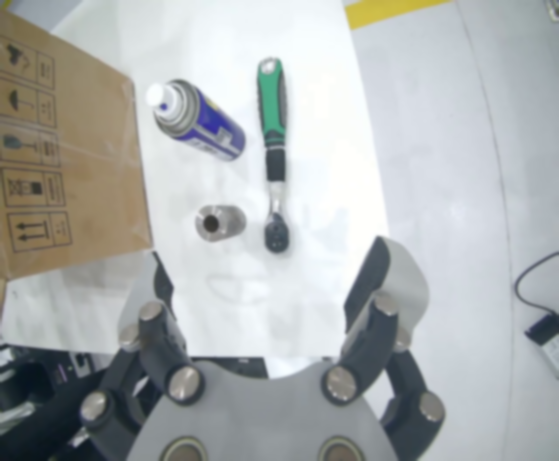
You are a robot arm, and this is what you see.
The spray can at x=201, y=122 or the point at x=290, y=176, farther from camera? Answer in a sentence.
Comparing how far the spray can at x=201, y=122 and the point at x=290, y=176 are from the camera, the farther is the point at x=290, y=176.

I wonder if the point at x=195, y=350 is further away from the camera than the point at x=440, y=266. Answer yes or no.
no

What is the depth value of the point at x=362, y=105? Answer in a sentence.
Judging by eye, the point at x=362, y=105 is 209 mm from the camera.

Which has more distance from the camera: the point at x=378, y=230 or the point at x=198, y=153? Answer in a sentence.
Of the pair the point at x=198, y=153 and the point at x=378, y=230, the one farther out is the point at x=198, y=153.

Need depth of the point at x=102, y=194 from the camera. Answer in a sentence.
In this image, the depth of the point at x=102, y=194 is roughly 237 mm.

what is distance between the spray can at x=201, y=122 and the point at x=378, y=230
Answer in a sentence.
The distance separating the spray can at x=201, y=122 and the point at x=378, y=230 is roughly 198 mm.

